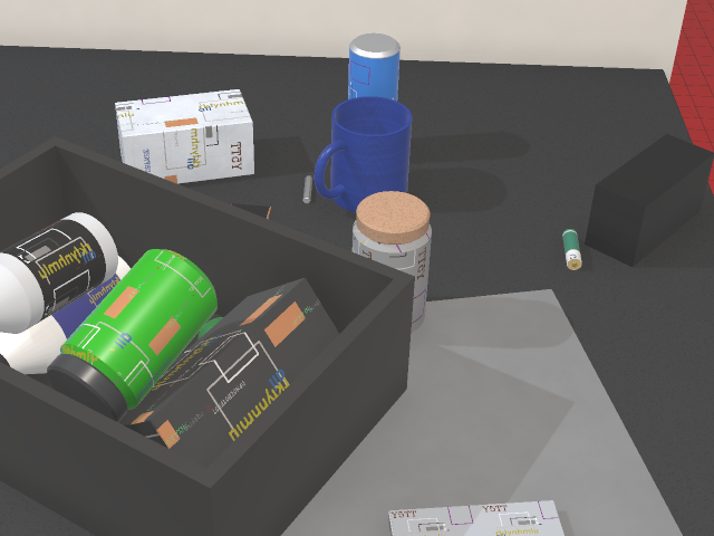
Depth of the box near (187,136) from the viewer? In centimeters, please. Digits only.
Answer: 116.6
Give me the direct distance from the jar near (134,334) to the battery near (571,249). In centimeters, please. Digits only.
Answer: 48.3
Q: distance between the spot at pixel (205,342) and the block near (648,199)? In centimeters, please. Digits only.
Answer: 45.3
